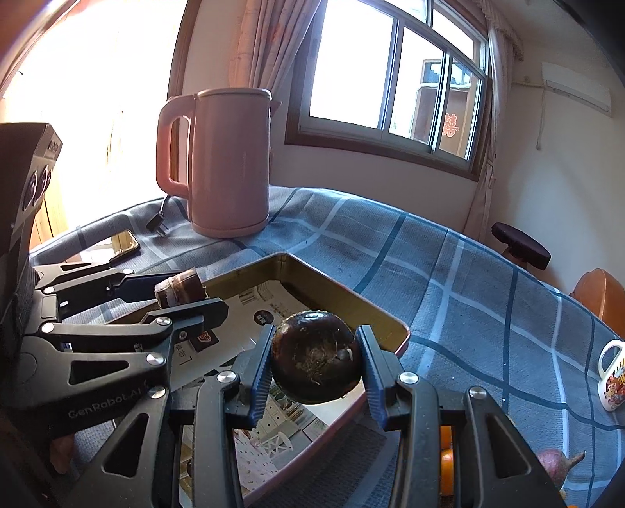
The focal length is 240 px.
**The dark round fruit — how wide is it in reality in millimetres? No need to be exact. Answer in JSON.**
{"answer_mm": 38}

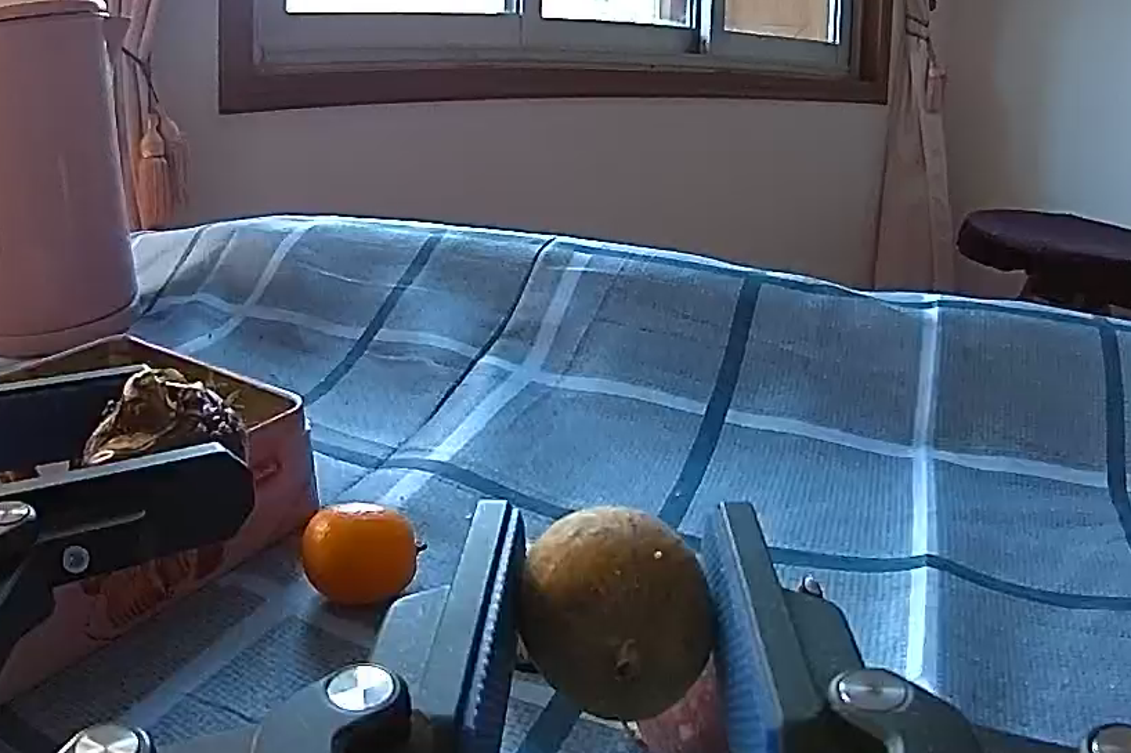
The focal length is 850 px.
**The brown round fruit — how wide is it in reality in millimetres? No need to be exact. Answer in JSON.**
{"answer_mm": 25}

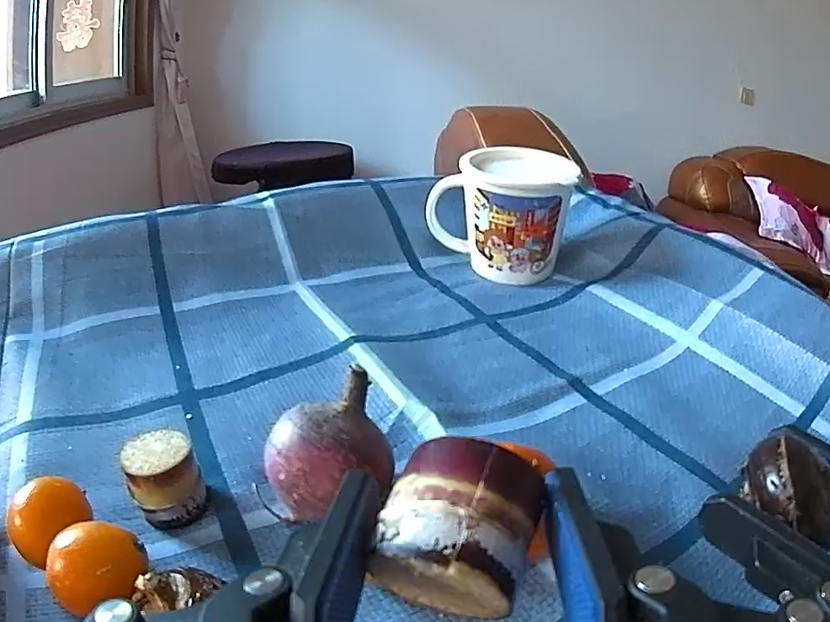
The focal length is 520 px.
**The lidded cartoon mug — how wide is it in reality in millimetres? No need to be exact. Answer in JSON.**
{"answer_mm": 114}

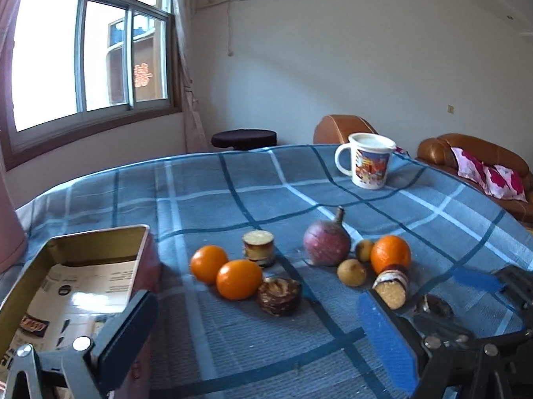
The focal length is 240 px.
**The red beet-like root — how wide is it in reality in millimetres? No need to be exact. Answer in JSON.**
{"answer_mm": 48}

